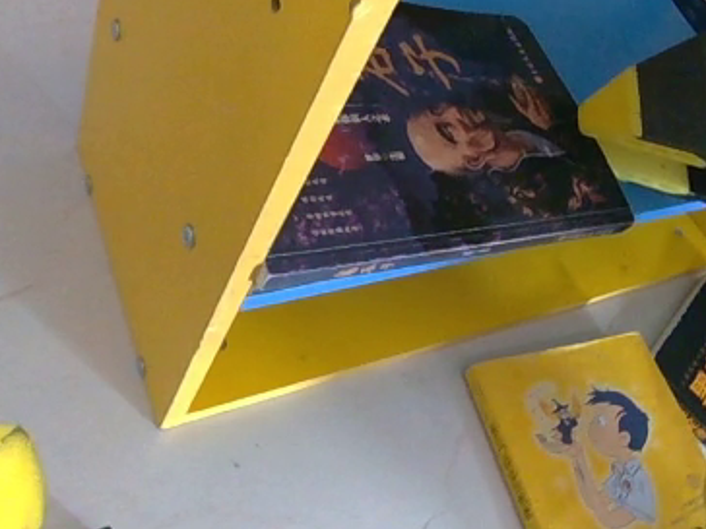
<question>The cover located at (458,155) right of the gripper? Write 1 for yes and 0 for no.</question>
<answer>1</answer>
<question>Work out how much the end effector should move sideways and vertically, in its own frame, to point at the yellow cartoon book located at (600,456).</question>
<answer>right by 14.9 centimetres, down by 29.9 centimetres</answer>
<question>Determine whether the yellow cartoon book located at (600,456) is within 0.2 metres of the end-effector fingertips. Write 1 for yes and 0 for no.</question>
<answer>0</answer>
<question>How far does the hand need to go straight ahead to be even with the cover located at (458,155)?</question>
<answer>26.8 centimetres</answer>
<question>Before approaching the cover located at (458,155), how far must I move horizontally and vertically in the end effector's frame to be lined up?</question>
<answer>right by 4.3 centimetres, down by 7.7 centimetres</answer>
